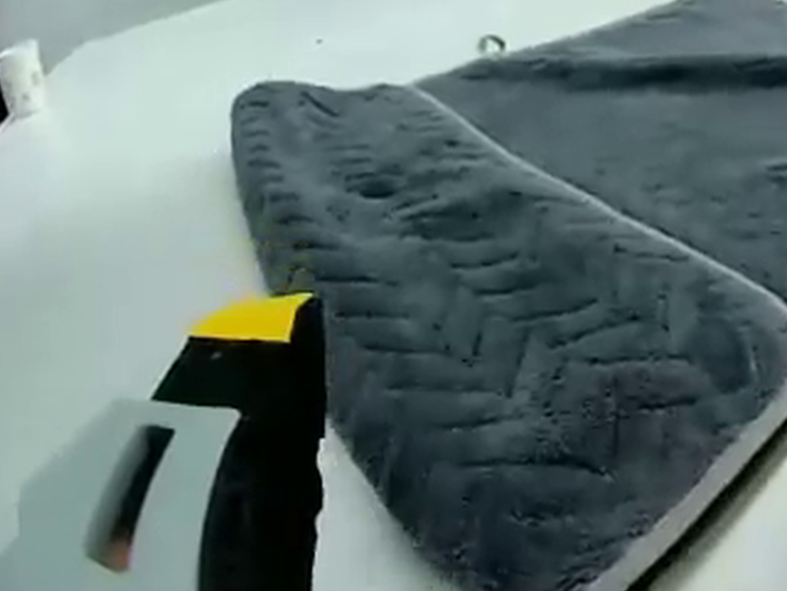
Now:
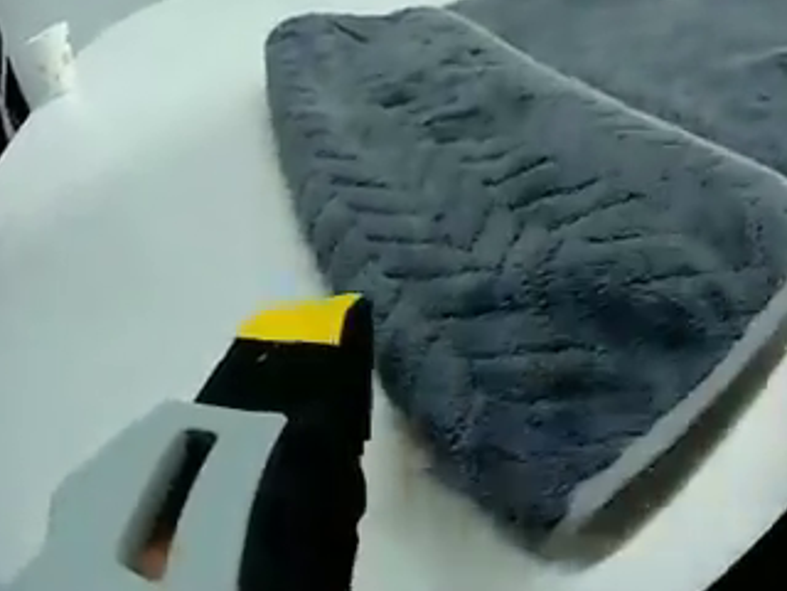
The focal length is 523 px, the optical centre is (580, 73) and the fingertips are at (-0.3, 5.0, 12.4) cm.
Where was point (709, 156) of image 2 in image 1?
[705, 274]
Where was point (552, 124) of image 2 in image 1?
[543, 229]
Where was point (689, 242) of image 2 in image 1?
[688, 365]
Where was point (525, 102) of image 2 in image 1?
[512, 201]
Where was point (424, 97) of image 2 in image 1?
[404, 191]
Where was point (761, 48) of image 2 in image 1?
[754, 156]
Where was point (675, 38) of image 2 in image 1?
[666, 138]
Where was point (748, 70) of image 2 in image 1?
[741, 181]
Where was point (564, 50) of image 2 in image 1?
[550, 146]
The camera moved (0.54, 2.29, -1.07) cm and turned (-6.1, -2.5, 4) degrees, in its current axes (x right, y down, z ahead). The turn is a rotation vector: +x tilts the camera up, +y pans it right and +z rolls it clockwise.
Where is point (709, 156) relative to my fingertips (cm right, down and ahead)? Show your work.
In image 1: (705, 274)
Lens distortion: too large to triangulate
Estimated depth ≈ 18.7 cm
Right of the camera ≈ 4.8 cm
Down from the camera ≈ 3.1 cm
Offset = (right, down, depth) − fingertips = (4.8, 3.1, 18.7) − (-0.3, 5.0, 12.4) = (5.1, -1.9, 6.3) cm
Is that point where the fingertips would close? no
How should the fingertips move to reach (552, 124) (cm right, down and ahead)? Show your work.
In image 1: (543, 229)
Lens distortion: too large to triangulate
Estimated depth ≈ 21.9 cm
Right of the camera = (x − centre x) × depth ÷ focal length = (552 − 580) × 21.9 ÷ 523 = -1.2 cm
Down from the camera = (y − centre y) × depth ÷ focal length = (124 − 73) × 21.9 ÷ 523 = 2.1 cm
Offset = (right, down, depth) − fingertips = (-1.2, 2.1, 21.9) − (-0.3, 5.0, 12.4) = (-0.9, -2.9, 9.5) cm
Is that point where the fingertips would close? no
